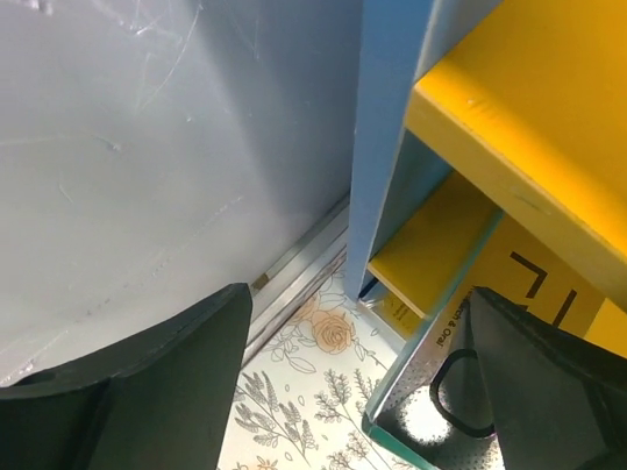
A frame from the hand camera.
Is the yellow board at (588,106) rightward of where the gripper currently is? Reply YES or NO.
YES
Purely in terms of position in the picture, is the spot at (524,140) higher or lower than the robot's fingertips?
higher
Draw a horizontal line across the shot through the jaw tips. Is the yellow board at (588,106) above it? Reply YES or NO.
YES
